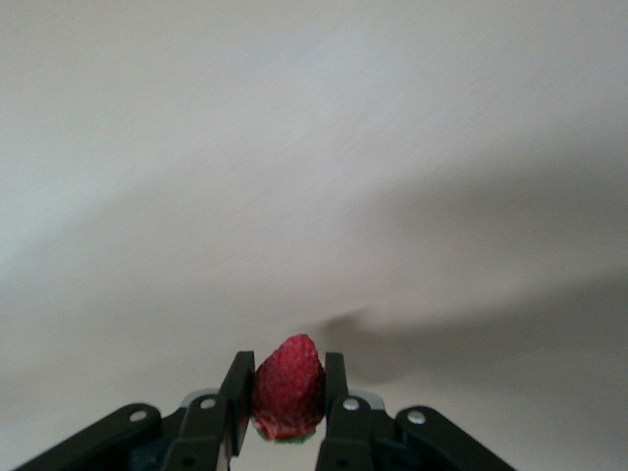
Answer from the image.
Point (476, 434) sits 0.17 metres from the camera.
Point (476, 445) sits 0.10 metres from the camera.
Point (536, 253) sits 0.15 metres from the camera.
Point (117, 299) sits 0.22 metres from the camera.
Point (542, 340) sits 0.15 metres from the camera.
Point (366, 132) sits 0.16 metres from the camera.
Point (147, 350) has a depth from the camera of 0.22 metres.
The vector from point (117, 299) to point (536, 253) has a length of 0.22 metres.
